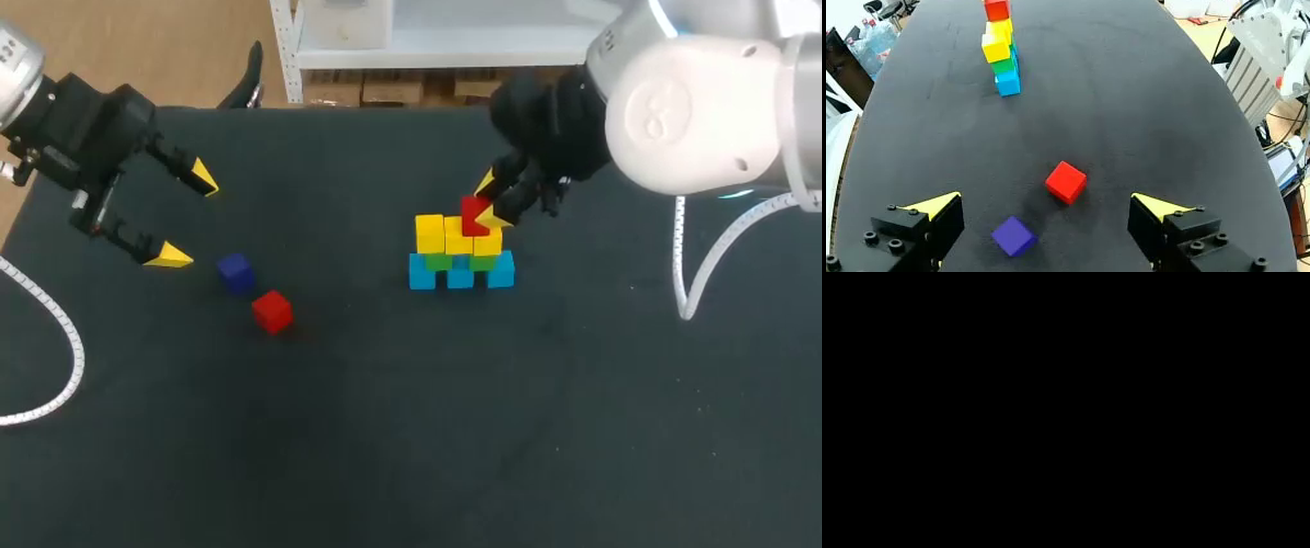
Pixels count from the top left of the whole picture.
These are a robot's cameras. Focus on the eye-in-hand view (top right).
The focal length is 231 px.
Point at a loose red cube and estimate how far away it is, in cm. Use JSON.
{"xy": [1066, 181], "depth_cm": 22.5}
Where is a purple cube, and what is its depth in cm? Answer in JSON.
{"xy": [1013, 236], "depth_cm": 19.6}
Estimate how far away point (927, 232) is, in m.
0.065
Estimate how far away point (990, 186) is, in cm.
26.1
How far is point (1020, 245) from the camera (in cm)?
19.0
